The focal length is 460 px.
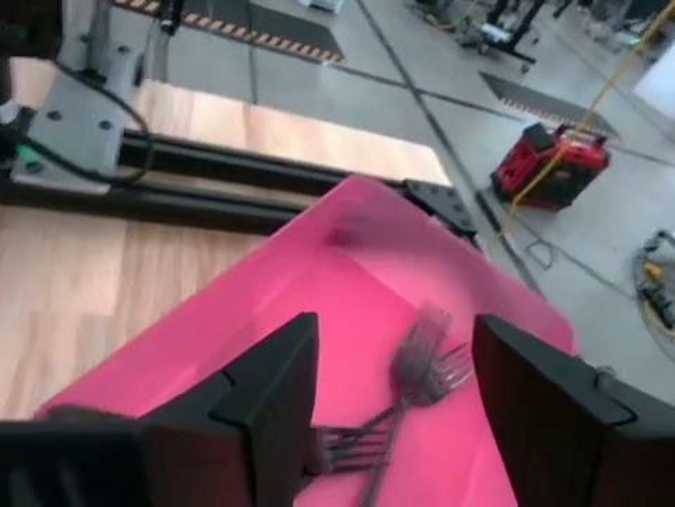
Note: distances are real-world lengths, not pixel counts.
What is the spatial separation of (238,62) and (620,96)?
15.151 feet

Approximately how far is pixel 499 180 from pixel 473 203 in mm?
244

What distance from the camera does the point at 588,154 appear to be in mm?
2170

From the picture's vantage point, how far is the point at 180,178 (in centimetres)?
33.8

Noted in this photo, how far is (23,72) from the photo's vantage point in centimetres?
34.9

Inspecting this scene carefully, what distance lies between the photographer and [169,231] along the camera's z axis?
0.310 meters

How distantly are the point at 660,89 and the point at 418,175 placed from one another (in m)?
6.005

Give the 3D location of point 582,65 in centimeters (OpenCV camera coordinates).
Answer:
(276.5, -211.5, 499.7)

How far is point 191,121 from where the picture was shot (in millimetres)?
398

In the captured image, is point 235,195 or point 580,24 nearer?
point 235,195

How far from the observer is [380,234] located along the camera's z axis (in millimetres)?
343

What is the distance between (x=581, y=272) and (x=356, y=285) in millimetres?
2168

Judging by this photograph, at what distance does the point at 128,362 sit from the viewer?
0.584ft

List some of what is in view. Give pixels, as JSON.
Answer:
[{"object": "pink bin", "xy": [319, 304]}]

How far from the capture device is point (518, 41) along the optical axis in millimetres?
4020

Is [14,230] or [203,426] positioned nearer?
[203,426]

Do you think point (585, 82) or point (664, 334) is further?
point (585, 82)

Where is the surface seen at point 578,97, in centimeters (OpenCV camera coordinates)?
(227.0, -146.2, 417.9)
